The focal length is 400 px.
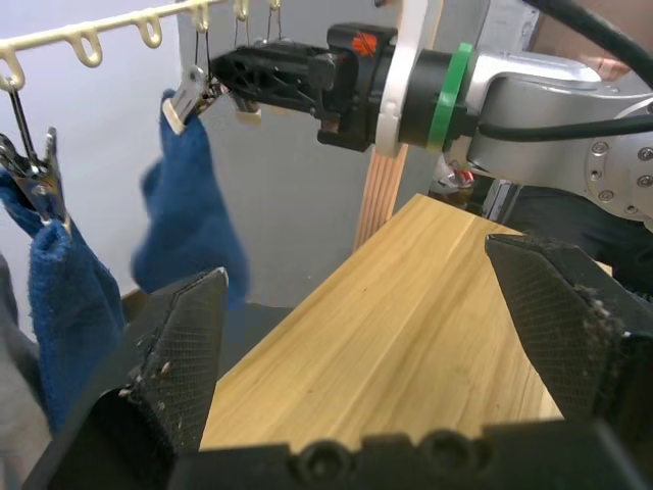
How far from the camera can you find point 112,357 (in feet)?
0.221

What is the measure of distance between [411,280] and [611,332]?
372 mm

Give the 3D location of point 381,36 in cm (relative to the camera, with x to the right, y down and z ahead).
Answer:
(2.5, -9.8, 19.0)

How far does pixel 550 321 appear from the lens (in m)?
0.079

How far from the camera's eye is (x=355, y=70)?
7.59 inches

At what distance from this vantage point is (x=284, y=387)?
321 millimetres

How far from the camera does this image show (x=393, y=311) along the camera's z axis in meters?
0.394

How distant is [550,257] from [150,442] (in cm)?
8.1

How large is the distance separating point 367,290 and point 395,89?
255 mm

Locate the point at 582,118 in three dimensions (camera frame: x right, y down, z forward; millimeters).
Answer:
(112, -54, 175)

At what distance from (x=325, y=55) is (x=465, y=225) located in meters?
0.373

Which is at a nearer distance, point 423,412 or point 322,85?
point 322,85

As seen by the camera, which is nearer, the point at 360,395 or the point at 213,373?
the point at 213,373

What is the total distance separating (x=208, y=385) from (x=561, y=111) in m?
0.181

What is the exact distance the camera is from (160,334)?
2.73 inches

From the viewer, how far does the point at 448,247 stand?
0.475 metres

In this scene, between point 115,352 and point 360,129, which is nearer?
point 115,352

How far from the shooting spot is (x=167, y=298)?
0.080 meters

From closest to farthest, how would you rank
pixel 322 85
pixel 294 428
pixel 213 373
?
pixel 213 373, pixel 322 85, pixel 294 428

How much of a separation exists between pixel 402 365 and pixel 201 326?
289mm

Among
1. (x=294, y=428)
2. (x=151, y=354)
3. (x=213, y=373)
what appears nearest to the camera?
(x=151, y=354)

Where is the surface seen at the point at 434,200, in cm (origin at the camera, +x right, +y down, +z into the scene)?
(14.3, -5.7, 54.1)

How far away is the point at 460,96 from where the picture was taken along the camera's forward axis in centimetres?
19.2
